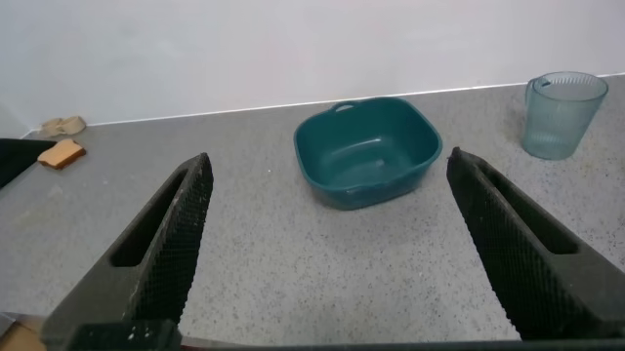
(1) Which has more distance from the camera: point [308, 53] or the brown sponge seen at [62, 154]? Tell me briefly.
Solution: the brown sponge seen at [62, 154]
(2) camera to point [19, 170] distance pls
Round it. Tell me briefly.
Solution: I'd estimate 85 cm.
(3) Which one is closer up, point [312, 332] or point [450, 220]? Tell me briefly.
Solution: Should be point [312, 332].
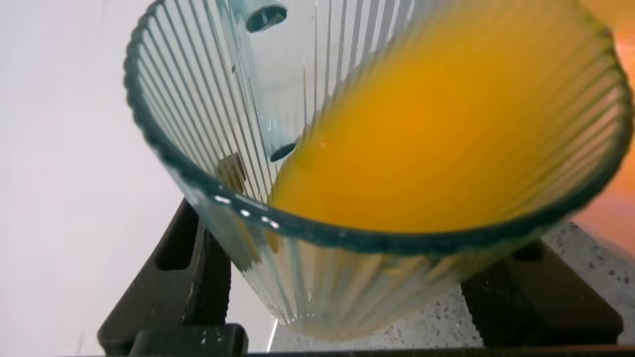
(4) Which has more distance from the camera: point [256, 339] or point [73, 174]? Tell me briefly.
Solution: point [256, 339]
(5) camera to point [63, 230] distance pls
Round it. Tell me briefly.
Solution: I'd estimate 31 cm.
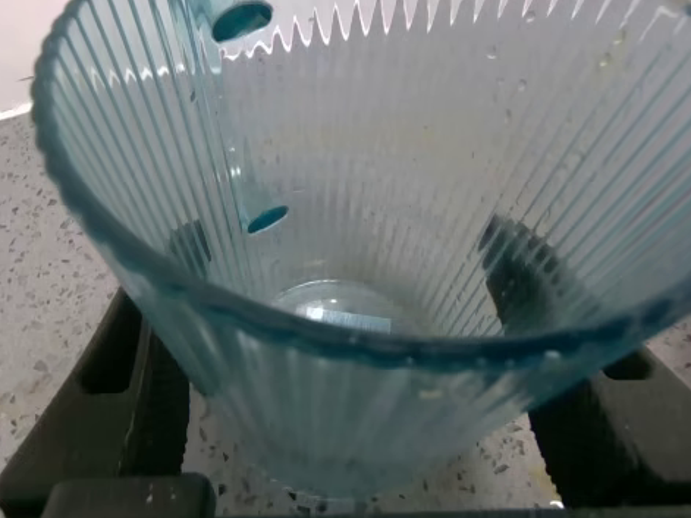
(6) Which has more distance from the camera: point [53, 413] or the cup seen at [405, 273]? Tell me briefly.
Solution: the cup seen at [405, 273]
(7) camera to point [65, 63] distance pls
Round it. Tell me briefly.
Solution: I'd estimate 7 cm.
